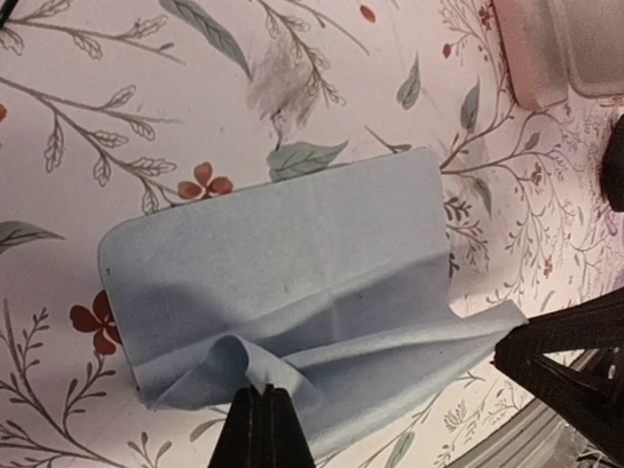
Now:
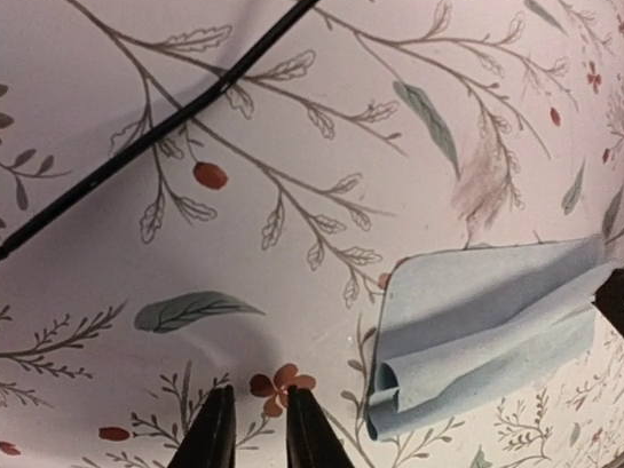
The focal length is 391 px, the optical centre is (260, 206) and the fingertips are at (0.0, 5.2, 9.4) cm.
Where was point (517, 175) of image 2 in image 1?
[328, 71]
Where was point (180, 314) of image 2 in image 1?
out of view
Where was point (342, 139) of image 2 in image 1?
[111, 57]
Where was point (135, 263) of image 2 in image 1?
out of view
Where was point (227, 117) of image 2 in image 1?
[1, 57]
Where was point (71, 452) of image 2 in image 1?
out of view
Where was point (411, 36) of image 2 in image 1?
out of view
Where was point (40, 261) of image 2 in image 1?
out of view
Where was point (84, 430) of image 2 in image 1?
out of view
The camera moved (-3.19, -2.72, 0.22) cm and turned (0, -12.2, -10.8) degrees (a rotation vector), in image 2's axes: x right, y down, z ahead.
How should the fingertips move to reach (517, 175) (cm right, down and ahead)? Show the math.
In image 1: (328, 71)
Lens distortion: large, but it mostly cancels out here
Corrected for the turn = (328, 71) rotated by (0, 12.2, 10.8) degrees = (445, 86)
Parallax in y = 86 - 175 = -89 px
Pixels from centre = 86 - 206 = -120 px
Depth = (focal length * move down - pixels from centre * move ahead) / parallax = (391 * (-2.72) - (-120) * 0.22) / (-89) = (-1063.52 - (-26.4)) / (-89) = -1037.12 / (-89) = 11.7 cm
Right of the camera: about 9.1 cm
Down from the camera: about -1.1 cm
Offset = (right, down, depth) - fingertips = (9.1, -1.1, 11.7) - (0.0, 5.2, 9.4) = (9.1, -6.3, 2.3) cm
Would closing now pinch that exact spot? no
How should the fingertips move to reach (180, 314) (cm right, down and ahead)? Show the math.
In image 1: out of view, so can't triangulate
Depth by eye: about 9.3 cm
Right of the camera: about -2.0 cm
Down from the camera: about 2.7 cm
Offset = (right, down, depth) - fingertips = (-2.0, 2.7, 9.3) - (0.0, 5.2, 9.4) = (-2.0, -2.5, -0.1) cm
Would closing now pinch that exact spot? no
